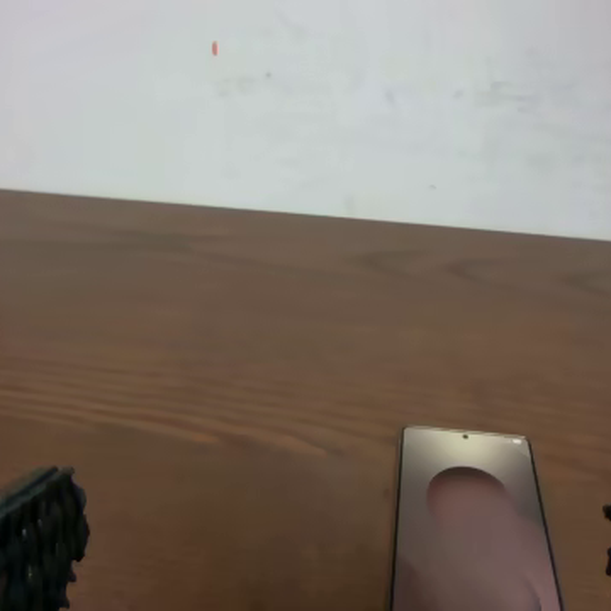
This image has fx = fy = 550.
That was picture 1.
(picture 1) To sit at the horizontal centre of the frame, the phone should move left.
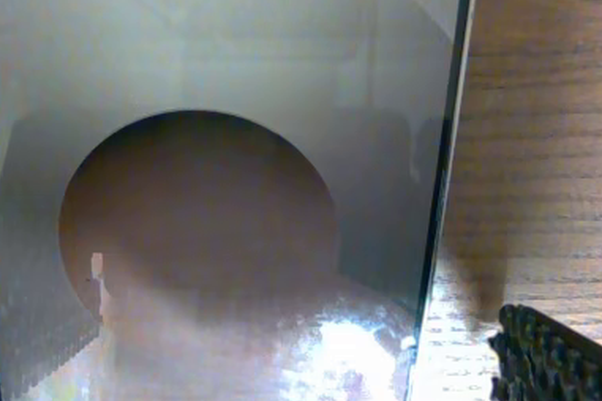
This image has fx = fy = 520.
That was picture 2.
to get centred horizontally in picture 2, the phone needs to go right.
